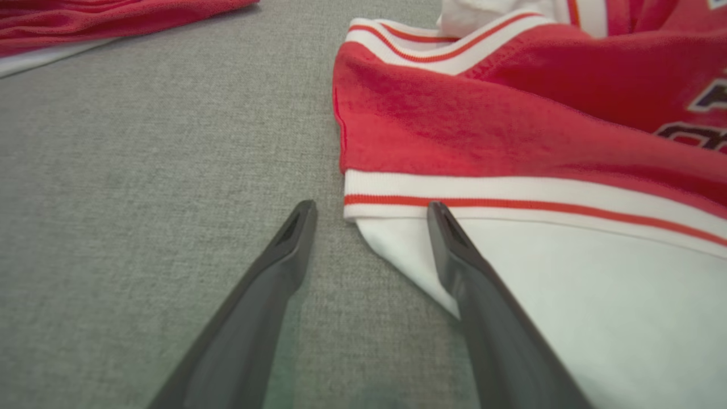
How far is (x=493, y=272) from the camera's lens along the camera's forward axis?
0.246ft

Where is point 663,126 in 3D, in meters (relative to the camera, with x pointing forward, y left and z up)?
(0.100, -0.116, 0.026)

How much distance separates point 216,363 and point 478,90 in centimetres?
11.4

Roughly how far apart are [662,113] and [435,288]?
0.347 feet

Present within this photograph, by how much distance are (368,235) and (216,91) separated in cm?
10.5

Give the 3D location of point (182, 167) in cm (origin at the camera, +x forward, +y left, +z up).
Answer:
(11.1, 7.3, 1.1)

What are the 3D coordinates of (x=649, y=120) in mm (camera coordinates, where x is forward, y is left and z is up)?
(99, -108, 28)

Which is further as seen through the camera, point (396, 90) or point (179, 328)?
point (396, 90)

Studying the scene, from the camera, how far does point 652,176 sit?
0.099 metres

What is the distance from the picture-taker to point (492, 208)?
0.334ft

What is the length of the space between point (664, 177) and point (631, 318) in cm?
5.7

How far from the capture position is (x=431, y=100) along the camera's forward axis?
10.8 cm

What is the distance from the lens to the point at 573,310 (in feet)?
0.271

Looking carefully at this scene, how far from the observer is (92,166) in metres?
0.110

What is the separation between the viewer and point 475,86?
104 millimetres

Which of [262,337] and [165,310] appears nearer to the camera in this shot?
[262,337]

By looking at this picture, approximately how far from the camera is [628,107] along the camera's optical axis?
0.097 m

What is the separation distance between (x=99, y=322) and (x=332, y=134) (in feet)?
0.342

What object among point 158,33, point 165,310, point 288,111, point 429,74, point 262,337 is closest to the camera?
point 262,337

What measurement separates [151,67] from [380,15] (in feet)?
0.460

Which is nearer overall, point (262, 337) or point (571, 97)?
point (262, 337)

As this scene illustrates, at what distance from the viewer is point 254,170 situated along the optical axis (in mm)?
112

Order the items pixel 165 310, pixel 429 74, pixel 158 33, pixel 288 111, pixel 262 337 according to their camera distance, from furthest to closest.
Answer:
pixel 158 33 → pixel 288 111 → pixel 429 74 → pixel 165 310 → pixel 262 337
